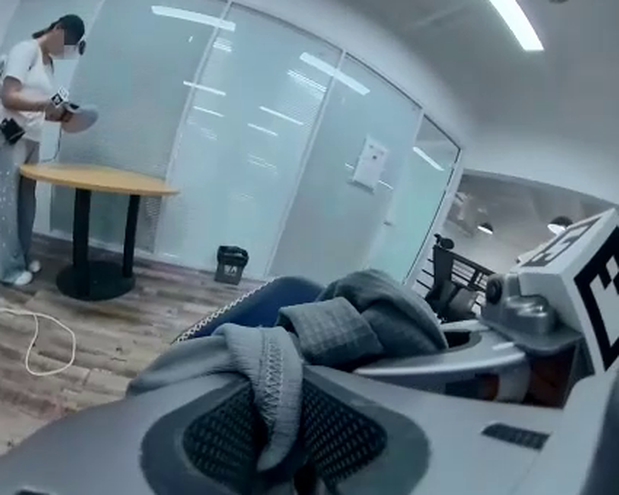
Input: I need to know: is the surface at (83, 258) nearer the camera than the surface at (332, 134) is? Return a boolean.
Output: true
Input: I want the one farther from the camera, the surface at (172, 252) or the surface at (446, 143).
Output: The surface at (446, 143) lies farther out.
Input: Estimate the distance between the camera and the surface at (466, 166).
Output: The camera is 2.72 m from the surface at (466, 166).
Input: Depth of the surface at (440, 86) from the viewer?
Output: It's about 2.20 m away.
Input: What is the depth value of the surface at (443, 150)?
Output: Roughly 2.61 m from the viewpoint.
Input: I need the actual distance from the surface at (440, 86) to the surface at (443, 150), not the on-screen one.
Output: Best guess: 0.79 m.
